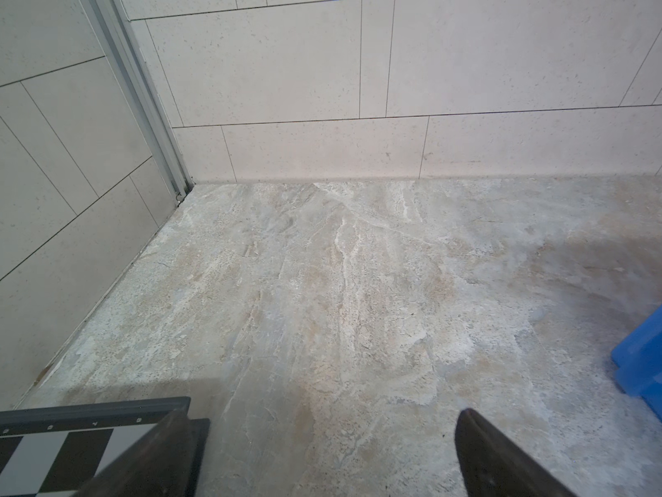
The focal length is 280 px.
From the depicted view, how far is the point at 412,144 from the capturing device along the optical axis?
40.0 centimetres

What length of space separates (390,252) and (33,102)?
38.0 cm

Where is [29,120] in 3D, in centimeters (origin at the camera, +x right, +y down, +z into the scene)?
(-29.3, -11.6, 26.8)

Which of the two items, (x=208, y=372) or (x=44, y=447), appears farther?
(x=208, y=372)

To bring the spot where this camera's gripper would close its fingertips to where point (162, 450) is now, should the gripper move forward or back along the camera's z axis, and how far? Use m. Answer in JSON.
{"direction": "back", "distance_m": 0.019}

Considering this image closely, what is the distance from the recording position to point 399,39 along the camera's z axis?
0.331m

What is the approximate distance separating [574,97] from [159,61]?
0.529 m

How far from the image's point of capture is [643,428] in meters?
0.167

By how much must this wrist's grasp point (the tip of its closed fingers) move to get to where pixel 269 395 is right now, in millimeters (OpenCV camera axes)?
(-43, 45, 100)

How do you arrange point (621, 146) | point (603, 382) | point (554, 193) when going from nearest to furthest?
point (603, 382), point (554, 193), point (621, 146)

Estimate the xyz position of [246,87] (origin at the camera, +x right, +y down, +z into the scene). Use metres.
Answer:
(-0.115, -0.202, 0.378)

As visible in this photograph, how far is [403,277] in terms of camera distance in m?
0.265

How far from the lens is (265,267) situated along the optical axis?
28.7 centimetres

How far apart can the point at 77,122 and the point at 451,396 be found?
17.64 inches

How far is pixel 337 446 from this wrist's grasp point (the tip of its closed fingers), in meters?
0.098

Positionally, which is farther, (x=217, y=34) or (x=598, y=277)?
(x=217, y=34)

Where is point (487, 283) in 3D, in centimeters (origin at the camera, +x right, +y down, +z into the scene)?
(14.1, 3.0, 25.3)

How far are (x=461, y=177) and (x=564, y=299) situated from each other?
23.0 centimetres

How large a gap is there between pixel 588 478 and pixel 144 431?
24.6 cm

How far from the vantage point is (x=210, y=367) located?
0.696 feet

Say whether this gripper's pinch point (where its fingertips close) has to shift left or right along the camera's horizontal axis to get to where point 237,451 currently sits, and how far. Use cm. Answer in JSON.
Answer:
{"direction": "left", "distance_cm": 5.8}

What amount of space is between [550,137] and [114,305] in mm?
549

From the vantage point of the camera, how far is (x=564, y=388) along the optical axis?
0.608ft

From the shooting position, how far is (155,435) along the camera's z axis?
7.6 centimetres

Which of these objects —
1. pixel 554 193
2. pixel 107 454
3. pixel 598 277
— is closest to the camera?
pixel 107 454

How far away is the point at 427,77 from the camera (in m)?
0.352

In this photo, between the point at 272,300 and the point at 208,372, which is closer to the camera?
the point at 208,372
